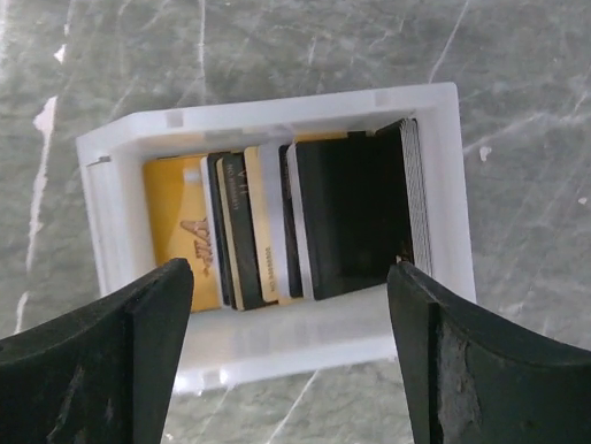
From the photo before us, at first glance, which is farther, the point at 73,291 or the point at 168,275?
the point at 73,291

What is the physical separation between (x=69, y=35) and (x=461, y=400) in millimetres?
272

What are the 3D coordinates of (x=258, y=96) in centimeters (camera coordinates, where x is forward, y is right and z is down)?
(26.6, -2.2, -7.4)

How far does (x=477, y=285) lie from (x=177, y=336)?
222 mm

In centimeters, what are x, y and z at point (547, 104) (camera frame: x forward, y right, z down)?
(28.5, 16.3, -7.6)

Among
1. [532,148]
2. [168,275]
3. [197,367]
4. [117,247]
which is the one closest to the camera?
[168,275]

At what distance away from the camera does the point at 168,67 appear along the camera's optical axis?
0.260 m

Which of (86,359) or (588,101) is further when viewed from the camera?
(588,101)

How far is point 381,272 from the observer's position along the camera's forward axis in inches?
10.27

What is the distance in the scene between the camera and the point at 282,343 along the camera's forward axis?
0.693ft

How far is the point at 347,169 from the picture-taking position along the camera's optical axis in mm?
258

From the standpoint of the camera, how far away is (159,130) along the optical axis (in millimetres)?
189

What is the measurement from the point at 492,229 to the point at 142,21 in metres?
0.248

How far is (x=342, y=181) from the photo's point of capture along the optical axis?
258 mm

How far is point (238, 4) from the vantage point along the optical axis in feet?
0.856

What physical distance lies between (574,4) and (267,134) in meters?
0.224

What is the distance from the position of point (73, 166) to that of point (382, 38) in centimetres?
19.7

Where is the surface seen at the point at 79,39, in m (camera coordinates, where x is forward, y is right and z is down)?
(0.254, -0.122, -0.103)

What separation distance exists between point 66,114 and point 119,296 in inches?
7.46

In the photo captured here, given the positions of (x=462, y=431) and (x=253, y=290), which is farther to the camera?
(x=253, y=290)

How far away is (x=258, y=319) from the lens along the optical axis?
0.240m

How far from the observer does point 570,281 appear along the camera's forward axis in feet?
0.973

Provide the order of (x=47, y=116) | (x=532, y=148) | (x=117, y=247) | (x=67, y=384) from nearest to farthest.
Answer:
(x=67, y=384) → (x=117, y=247) → (x=47, y=116) → (x=532, y=148)
